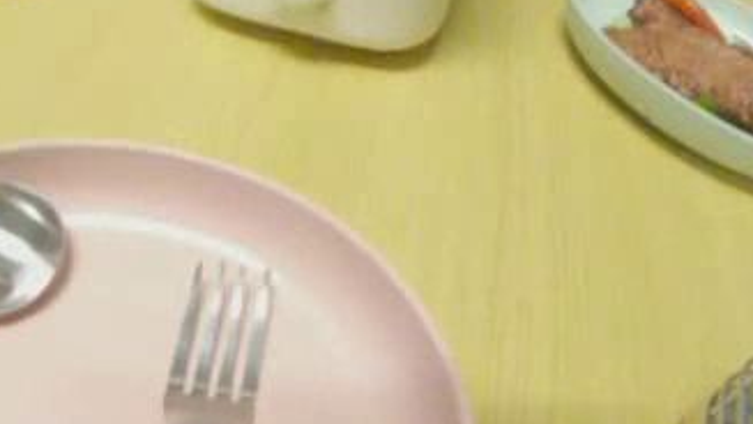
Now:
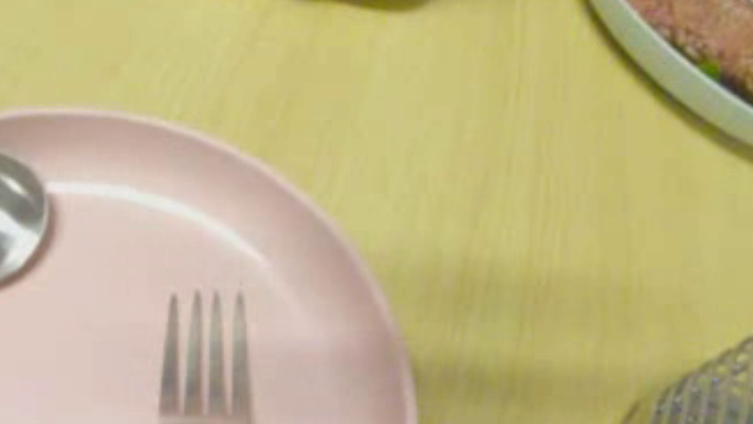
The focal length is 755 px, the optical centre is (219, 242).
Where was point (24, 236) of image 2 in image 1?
[38, 265]
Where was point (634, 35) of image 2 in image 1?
[629, 81]
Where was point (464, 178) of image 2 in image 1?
[479, 215]
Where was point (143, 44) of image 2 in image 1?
[153, 96]
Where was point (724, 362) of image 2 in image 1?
out of view
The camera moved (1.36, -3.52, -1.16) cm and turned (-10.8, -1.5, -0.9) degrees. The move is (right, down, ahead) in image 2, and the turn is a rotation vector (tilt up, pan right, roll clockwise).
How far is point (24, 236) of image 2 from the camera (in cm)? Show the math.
Same point in image 1: (38, 265)
Lens distortion: small
Corrected for the turn = (38, 265) rotated by (10.8, 1.5, 0.9) degrees = (57, 119)
Parallax in y = 119 - 236 = -117 px
Pixels from centre = 119 - 242 = -123 px
Depth = (focal length · move down - pixels from centre · move ahead) / parallax = (755 · (-3.52) - (-123) · (-1.16)) / (-117) = (-2657.6 - 142.68) / (-117) = -2800.28 / (-117) = 23.9 cm
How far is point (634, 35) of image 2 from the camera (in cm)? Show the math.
Same point in image 1: (629, 81)
Lens distortion: too large to triangulate
Depth ≈ 31.1 cm
